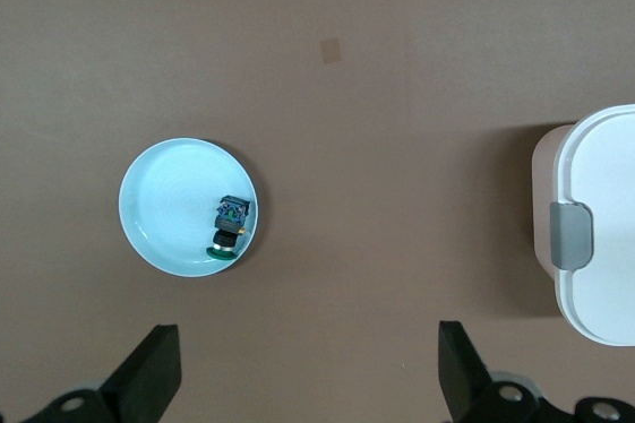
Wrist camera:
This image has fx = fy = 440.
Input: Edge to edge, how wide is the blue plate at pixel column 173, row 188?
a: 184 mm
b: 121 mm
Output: a
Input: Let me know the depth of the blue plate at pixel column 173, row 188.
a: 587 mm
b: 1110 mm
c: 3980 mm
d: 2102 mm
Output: a
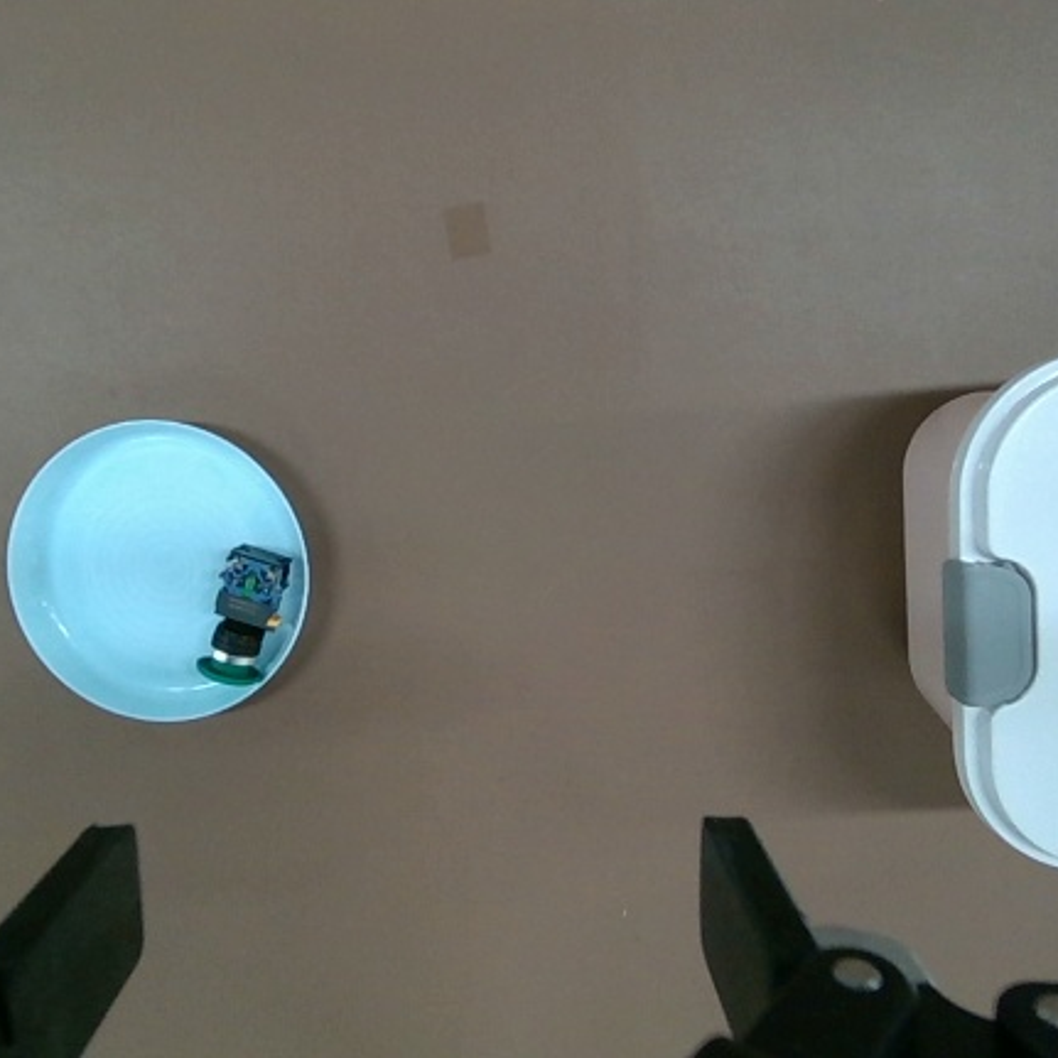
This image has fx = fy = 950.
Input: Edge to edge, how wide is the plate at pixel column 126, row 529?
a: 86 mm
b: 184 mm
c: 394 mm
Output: b
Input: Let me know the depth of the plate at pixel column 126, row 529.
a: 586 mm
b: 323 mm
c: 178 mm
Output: a
